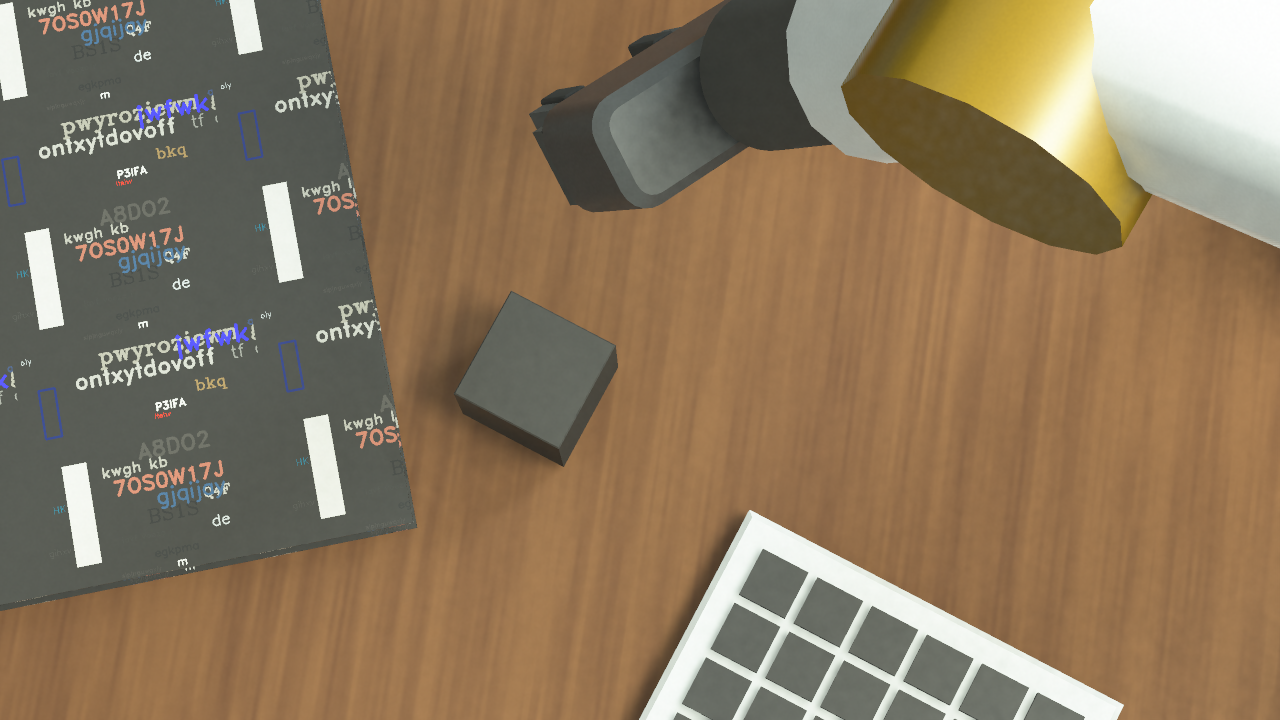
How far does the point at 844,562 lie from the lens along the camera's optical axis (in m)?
0.810

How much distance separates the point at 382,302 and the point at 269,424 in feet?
0.182

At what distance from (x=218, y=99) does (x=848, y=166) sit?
205 millimetres

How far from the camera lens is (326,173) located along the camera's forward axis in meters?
0.836

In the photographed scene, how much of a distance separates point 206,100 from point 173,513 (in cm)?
13.5

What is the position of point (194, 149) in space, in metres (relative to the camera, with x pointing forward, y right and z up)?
(0.838, -0.144, 0.068)

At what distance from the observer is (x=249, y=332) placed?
0.826m

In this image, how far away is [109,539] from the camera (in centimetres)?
81.4

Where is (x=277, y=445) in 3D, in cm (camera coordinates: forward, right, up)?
(81.9, -11.4, -2.7)

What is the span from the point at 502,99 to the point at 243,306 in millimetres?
109

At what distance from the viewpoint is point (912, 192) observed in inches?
33.31

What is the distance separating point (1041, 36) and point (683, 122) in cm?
14.8

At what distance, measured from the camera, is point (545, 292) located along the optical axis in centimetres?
84.1

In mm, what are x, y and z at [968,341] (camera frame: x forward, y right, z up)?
(836, 106, 6)

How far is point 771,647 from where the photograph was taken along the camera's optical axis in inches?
31.66

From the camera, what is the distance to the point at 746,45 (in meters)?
0.626

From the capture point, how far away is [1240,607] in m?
0.819

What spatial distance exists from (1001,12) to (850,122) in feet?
0.251
